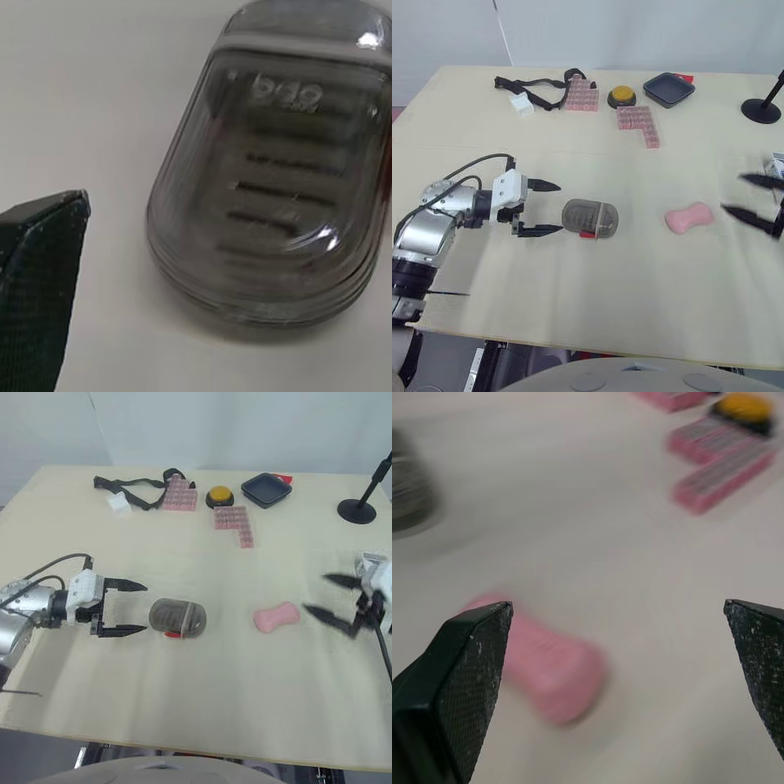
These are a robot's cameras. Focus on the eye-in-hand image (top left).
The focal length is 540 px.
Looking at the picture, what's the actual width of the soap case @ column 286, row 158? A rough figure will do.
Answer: Somewhere near 7 cm.
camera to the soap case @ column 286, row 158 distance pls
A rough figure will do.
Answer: It's 15 cm away.
